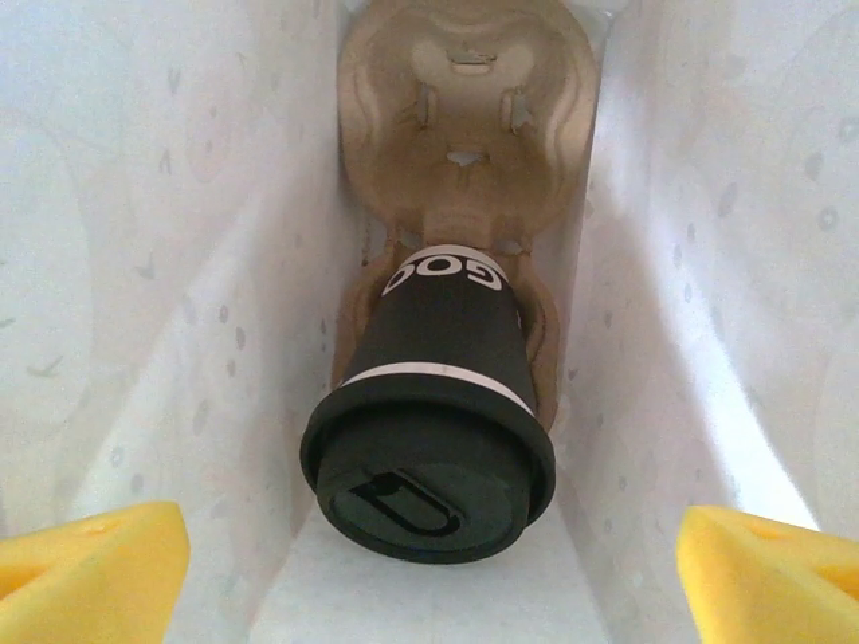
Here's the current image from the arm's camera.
The camera sees the brown cardboard carrier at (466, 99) at a depth of twenty-four centimetres.
Pointing the fingers straight at the brown cardboard carrier calls for a shift of one centimetre right and seven centimetres up.
